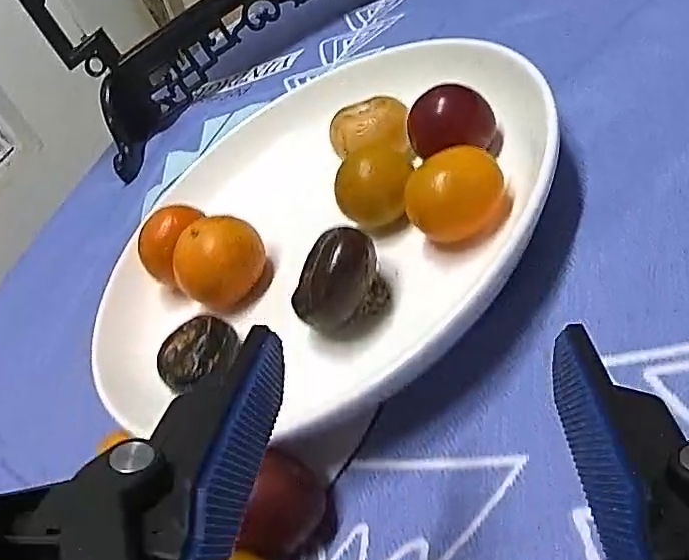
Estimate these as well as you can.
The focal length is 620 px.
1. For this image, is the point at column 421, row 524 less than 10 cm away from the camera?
No
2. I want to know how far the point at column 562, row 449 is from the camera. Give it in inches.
6.9 in
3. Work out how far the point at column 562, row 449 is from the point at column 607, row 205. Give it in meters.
0.104 m
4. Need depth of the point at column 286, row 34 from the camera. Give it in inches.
23.5 in
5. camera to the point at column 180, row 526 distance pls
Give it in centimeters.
7.6 cm
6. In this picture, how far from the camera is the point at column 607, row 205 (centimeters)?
22.7 cm
